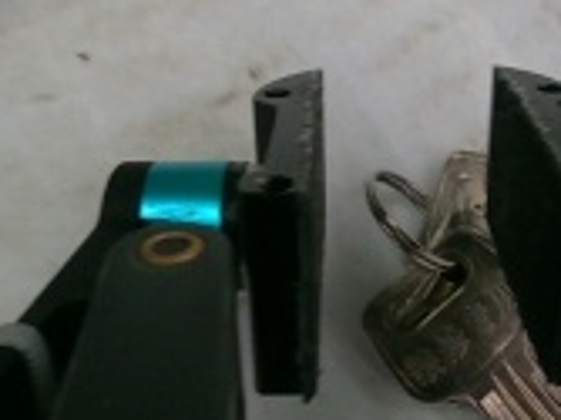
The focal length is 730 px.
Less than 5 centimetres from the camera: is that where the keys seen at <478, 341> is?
no
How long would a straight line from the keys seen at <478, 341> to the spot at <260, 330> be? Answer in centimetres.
4.4 centimetres
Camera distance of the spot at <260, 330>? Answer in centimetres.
8.5 centimetres
